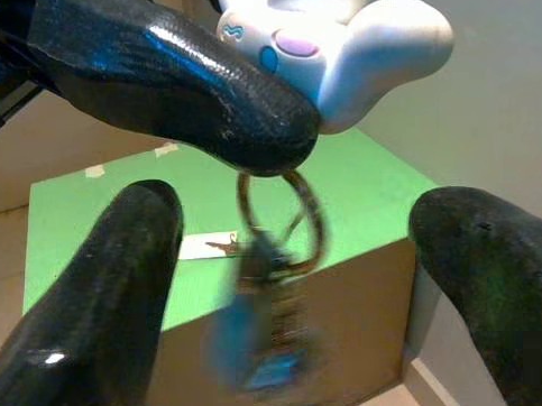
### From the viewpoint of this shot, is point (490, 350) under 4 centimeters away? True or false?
false

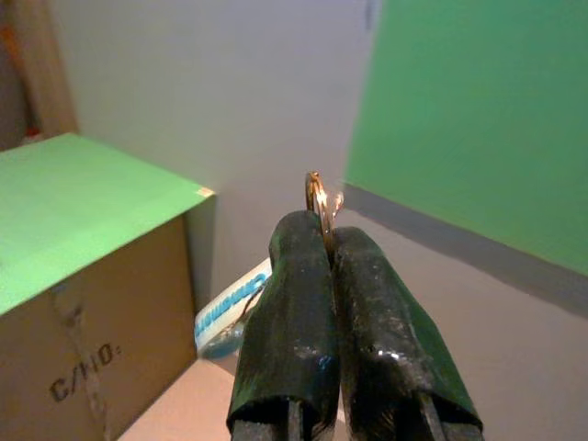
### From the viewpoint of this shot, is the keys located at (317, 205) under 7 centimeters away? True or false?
false

